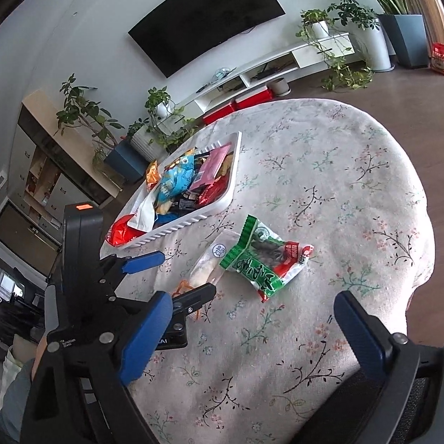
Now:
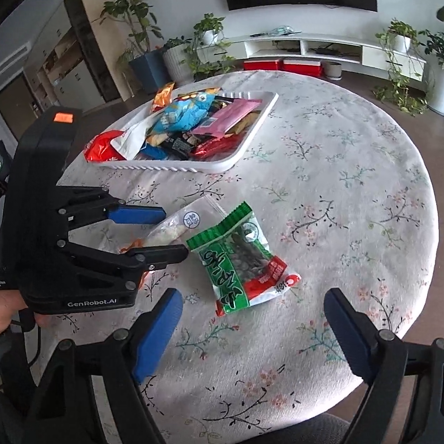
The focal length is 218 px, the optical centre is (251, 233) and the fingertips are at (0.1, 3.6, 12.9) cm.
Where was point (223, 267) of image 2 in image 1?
[253, 265]
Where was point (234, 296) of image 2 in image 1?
[269, 280]
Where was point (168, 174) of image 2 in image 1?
[185, 230]
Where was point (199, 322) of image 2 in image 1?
[252, 318]
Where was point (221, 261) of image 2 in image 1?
[250, 262]
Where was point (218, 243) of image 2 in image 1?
[243, 254]
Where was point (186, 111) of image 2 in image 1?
[178, 176]
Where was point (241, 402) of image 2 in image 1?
[309, 361]
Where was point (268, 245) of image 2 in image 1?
[280, 238]
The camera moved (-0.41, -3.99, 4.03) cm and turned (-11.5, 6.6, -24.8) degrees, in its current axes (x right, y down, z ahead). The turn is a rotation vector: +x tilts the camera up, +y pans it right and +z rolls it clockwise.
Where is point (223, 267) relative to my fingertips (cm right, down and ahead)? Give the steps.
In image 1: (253, 265)
Lens distortion: small
Corrected for the turn = (253, 265) rotated by (11.5, -6.6, 24.8) degrees = (224, 215)
Shift in y = 215 − 267 = -52 px
Pixels from centre = 215 − 233 = -18 px
Depth = (focal length × move down − pixels from centre × move ahead) / shift = (218 × (-3.99) − (-18) × 4.03) / (-52) = (-869.82 − (-72.54)) / (-52) = -797.28 / (-52) = 15.3 cm
Right of the camera = (x − centre x) × depth / focal length = (223 − 251) × 15.3 / 218 = -2.0 cm
Down from the camera = (y − centre y) × depth / focal length = (267 − 233) × 15.3 / 218 = 2.4 cm
From the fingertips = (right, down, depth) − fingertips = (-2.0, 2.4, 15.3) − (0.1, 3.6, 12.9) = (-2.1, -1.2, 2.4) cm
If I closed now, would that point be between the fingertips? no
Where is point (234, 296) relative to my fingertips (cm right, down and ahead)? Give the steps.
In image 1: (269, 280)
Lens distortion: small
Corrected for the turn = (269, 280) rotated by (11.5, -6.6, 24.8) degrees = (233, 235)
Shift in y = 235 − 296 = -61 px
Pixels from centre = 235 − 233 = 2 px
Depth = (focal length × move down − pixels from centre × move ahead) / shift = (218 × (-3.99) − 2 × 4.03) / (-61) = (-869.82 − 8.06) / (-61) = -877.88 / (-61) = 14.4 cm
Right of the camera ≈ -1.2 cm
Down from the camera ≈ 4.3 cm
From the fingertips = (right, down, depth) − fingertips = (-1.2, 4.3, 14.4) − (0.1, 3.6, 12.9) = (-1.3, 0.7, 1.5) cm
If I closed now, would that point be between the fingertips? maybe
